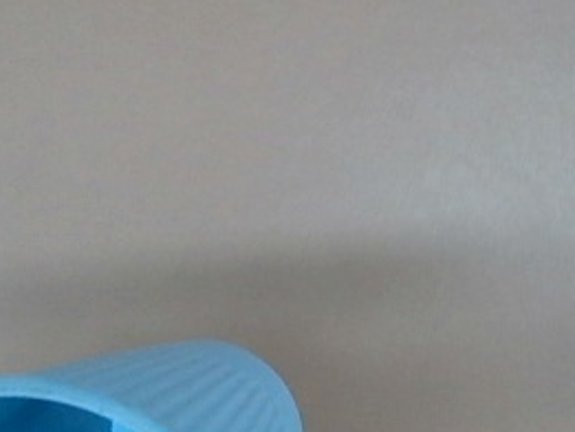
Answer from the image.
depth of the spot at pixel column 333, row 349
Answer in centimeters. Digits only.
41.2

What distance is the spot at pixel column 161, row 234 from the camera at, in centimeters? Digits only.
42.5

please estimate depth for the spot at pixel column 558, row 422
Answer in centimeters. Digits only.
39.5

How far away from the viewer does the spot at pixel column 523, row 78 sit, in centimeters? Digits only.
39.8

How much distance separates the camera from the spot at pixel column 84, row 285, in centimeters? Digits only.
43.2

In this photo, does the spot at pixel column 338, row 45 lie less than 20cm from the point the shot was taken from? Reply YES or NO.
NO

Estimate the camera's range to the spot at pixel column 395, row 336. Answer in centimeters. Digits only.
40.7

